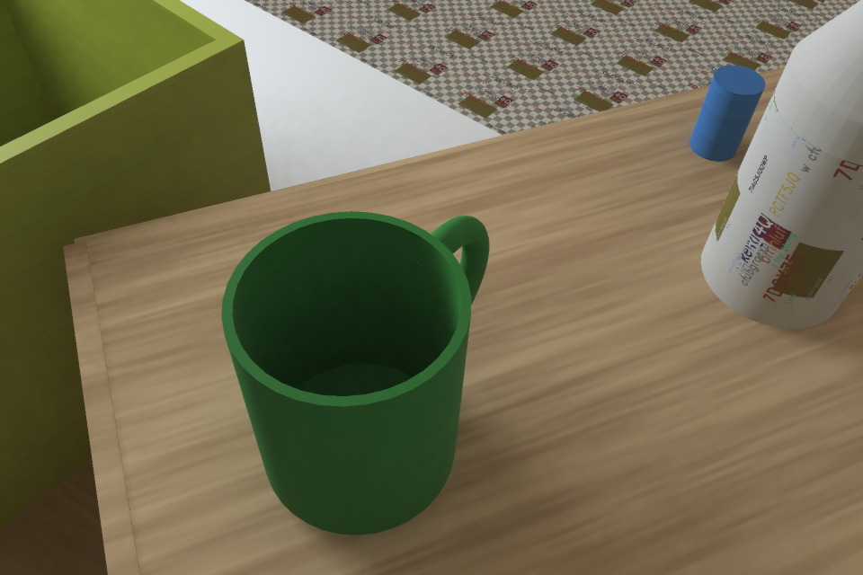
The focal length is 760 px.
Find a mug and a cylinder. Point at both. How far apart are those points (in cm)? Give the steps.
Mug: at (355, 339), depth ≈ 28.6 cm
Cylinder: at (726, 112), depth ≈ 36.7 cm
Gap across the image ≈ 20.0 cm
Depth gap = 36.7 - 28.6 = 8.1 cm
Straight-line distance = sqrt(gap across the image^2 + depth gap^2) = sqrt(20.0^2 + 8.1^2) = 21.6 cm
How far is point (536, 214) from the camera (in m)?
0.361
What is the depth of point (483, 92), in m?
2.155
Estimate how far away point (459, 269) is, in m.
0.225
